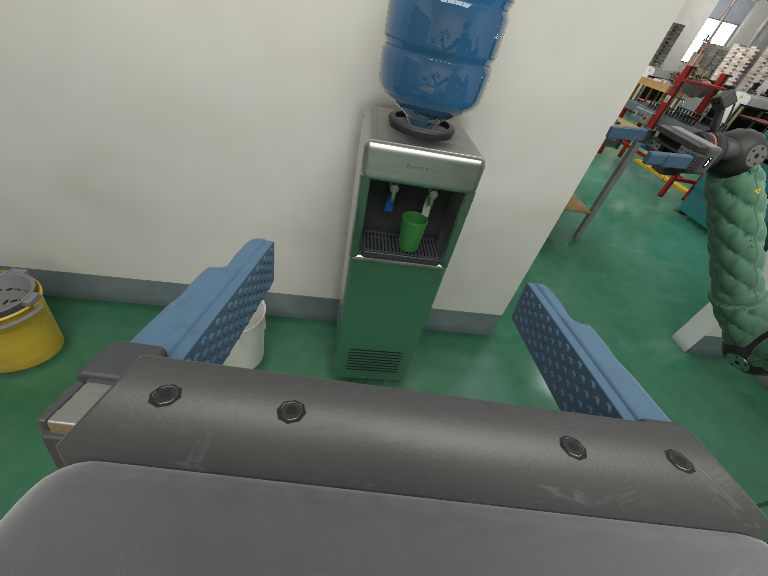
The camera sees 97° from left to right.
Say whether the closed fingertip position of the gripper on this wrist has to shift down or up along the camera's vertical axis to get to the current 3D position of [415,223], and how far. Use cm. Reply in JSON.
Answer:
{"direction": "up", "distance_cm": 18.9}

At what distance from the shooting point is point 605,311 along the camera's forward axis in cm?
212.1

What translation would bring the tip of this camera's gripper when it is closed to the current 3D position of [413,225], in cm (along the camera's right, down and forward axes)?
(7.5, -17.0, 78.9)

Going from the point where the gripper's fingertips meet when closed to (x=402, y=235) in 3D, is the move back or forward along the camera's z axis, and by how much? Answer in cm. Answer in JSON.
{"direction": "forward", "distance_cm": 83.1}

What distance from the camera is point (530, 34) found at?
3.064 ft

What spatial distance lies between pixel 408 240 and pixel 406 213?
3.13 inches

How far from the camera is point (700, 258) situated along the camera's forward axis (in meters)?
2.95

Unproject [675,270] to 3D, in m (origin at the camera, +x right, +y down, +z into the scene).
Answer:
(2.318, -0.139, 2.700)

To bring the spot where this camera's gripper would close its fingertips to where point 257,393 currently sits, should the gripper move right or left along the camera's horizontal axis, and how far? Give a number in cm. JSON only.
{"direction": "left", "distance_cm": 2.9}

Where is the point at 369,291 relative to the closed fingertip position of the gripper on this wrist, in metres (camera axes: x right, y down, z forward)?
(-0.054, 0.014, 0.946)

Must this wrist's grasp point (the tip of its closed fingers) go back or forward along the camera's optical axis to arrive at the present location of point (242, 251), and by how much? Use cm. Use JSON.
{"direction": "back", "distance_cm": 2.3}

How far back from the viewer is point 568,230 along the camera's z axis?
2899 millimetres

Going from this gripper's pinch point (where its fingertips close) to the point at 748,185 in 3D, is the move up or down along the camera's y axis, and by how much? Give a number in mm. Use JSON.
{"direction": "up", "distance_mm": 187}

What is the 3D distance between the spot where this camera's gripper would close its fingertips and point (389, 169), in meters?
0.74

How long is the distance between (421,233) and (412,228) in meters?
0.04

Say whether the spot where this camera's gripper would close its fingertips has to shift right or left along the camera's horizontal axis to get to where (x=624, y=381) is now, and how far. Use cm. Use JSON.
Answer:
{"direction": "right", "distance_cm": 6.4}

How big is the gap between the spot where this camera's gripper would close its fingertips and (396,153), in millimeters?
728

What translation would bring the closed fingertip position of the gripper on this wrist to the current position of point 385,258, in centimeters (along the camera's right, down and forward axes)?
(-0.3, -8.4, 84.5)

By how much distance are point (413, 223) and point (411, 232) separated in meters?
0.07

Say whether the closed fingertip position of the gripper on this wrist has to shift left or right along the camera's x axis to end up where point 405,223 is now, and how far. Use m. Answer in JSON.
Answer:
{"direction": "right", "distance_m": 0.053}
